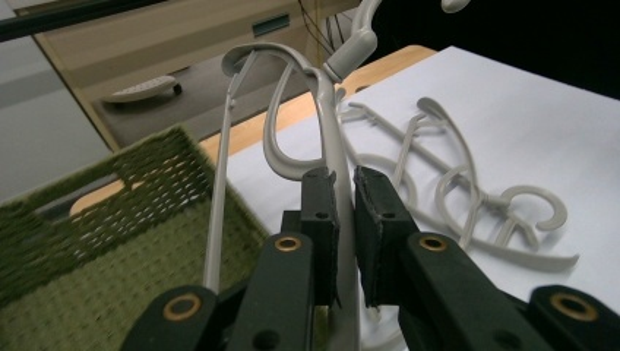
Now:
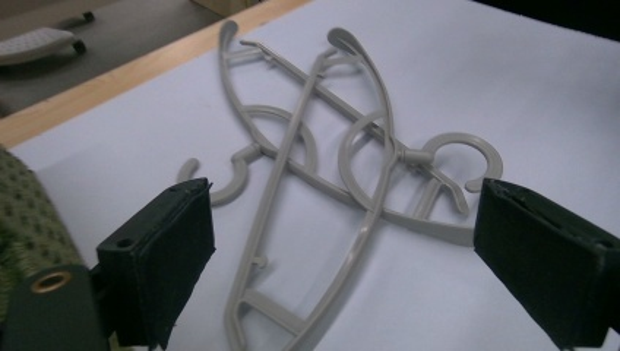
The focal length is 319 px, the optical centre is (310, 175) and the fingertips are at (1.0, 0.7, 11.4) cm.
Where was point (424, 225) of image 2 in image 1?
[504, 252]
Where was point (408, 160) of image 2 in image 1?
[489, 203]
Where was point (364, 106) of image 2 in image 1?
[451, 160]
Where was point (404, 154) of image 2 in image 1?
[487, 198]
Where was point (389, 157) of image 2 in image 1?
[475, 200]
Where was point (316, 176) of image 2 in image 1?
[417, 209]
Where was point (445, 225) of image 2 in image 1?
[521, 253]
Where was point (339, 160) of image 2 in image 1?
[436, 199]
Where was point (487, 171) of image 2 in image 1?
[553, 218]
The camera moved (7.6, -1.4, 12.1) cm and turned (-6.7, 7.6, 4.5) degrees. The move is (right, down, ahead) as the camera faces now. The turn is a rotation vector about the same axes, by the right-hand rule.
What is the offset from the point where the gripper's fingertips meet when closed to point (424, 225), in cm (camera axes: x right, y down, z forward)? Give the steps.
Match in image 1: (504, 252)
Lens distortion: small
Corrected for the turn = (504, 252) rotated by (6.7, -7.6, -4.5) degrees = (451, 197)
Disparity in y = 197 − 225 = -28 px
Pixels from centre = 197 − 175 = 22 px
Depth = (focal length × move down − pixels from centre × move ahead) ÷ disparity = (319 × (-1.4) − 22 × 12.1) ÷ (-28) = (-446.6 − 266.2) ÷ (-28) = -712.8 ÷ (-28) = 25.5 cm
Right of the camera = (x − centre x) × depth ÷ focal length = (424 − 310) × 25.5 ÷ 319 = 9.1 cm
Down from the camera = (y − centre y) × depth ÷ focal length = (225 − 175) × 25.5 ÷ 319 = 4.0 cm
From the fingertips = (right, down, depth) − fingertips = (9.1, 4.0, 25.5) − (1.0, 0.7, 11.4) = (8.1, 3.3, 14.1) cm
Would closing now pinch that exact spot? no
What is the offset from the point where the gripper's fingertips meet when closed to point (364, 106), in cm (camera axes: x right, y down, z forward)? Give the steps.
Match in image 1: (451, 160)
Lens distortion: small
Corrected for the turn = (451, 160) rotated by (6.7, -7.6, -4.5) degrees = (402, 115)
Disparity in x = 402 − 364 = 38 px
Pixels from centre = 402 − 310 = 92 px
Depth = (focal length × move right − pixels from centre × move ahead) ÷ disparity = (319 × 7.6 − 92 × 12.1) ÷ 38 = (2424.4 − 1113.2) ÷ 38 = 1311.2 ÷ 38 = 34.5 cm
Right of the camera = (x − centre x) × depth ÷ focal length = (364 − 310) × 34.5 ÷ 319 = 5.8 cm
Down from the camera = (y − centre y) × depth ÷ focal length = (106 − 175) × 34.5 ÷ 319 = -7.5 cm
From the fingertips = (right, down, depth) − fingertips = (5.8, -7.5, 34.5) − (1.0, 0.7, 11.4) = (4.8, -8.2, 23.1) cm
Would closing now pinch that exact spot? no
